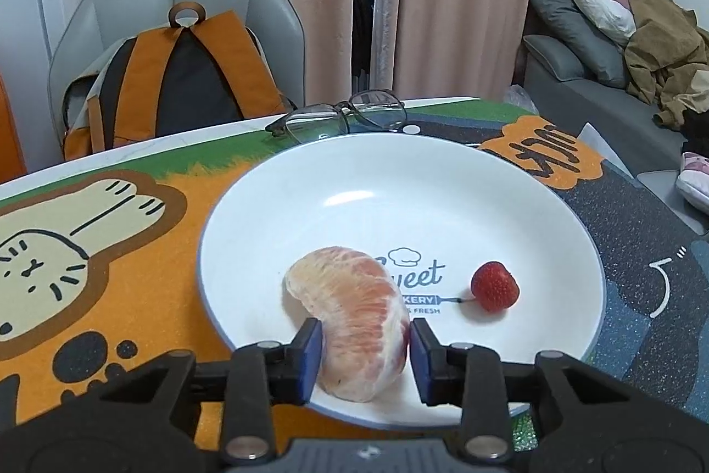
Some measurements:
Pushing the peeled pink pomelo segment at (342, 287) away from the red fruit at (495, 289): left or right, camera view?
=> Left.
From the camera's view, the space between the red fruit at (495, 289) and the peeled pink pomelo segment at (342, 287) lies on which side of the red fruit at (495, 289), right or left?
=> Left.
